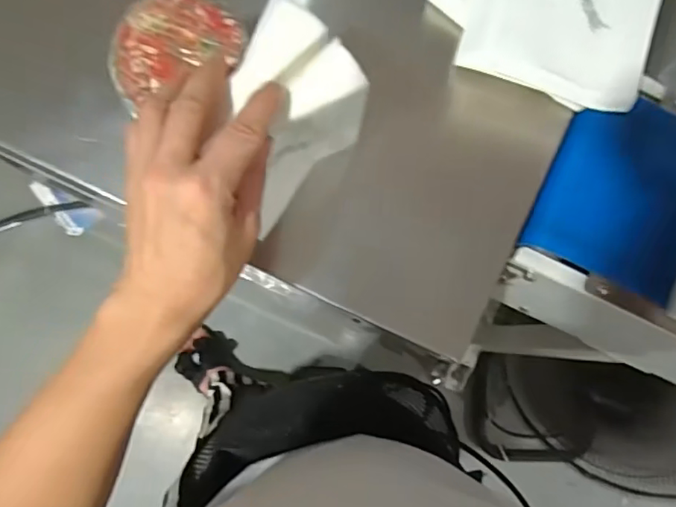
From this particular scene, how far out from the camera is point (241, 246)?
1.066 ft

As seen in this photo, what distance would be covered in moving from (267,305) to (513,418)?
622 mm

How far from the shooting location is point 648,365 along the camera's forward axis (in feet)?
2.06

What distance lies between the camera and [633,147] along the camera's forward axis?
1.599ft

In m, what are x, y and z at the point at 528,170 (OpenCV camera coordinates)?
(0.163, -0.068, 0.486)

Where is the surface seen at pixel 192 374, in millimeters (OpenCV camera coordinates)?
(-321, 276, 1246)

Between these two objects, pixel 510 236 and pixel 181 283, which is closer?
pixel 181 283

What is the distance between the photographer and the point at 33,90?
916mm

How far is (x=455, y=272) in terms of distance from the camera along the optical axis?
19.59 inches

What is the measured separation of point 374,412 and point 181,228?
0.850 feet

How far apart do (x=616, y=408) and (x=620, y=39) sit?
72.7cm

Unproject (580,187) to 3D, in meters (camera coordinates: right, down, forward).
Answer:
(0.212, -0.055, 0.495)

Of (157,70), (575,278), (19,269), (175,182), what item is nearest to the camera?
(175,182)

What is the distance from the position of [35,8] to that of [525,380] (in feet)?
3.58

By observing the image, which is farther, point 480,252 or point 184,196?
point 480,252

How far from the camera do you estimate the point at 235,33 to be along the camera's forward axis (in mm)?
378

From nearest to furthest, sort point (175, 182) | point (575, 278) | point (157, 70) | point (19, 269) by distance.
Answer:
point (175, 182) → point (157, 70) → point (575, 278) → point (19, 269)

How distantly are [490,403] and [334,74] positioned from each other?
3.665 ft

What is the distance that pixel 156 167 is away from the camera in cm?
30.5

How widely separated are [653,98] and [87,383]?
49.7cm

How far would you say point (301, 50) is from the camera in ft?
1.16

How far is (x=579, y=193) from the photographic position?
49.5cm

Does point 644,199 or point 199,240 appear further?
point 644,199
